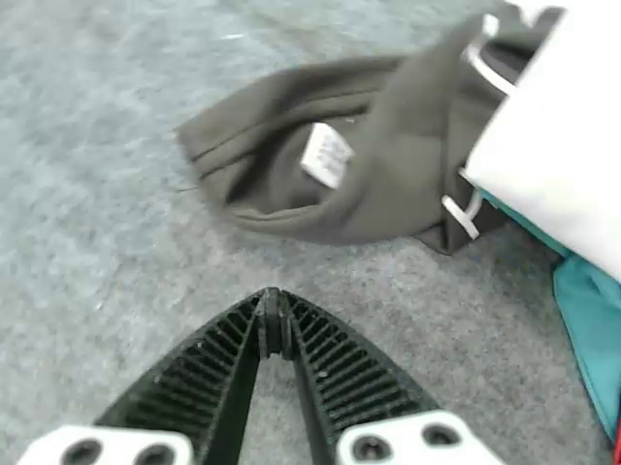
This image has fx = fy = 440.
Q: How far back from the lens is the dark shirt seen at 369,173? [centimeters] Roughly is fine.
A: 13 centimeters
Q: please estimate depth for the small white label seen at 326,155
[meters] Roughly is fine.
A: 0.12 meters
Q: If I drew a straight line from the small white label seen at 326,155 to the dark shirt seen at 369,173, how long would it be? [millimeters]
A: 15 millimeters
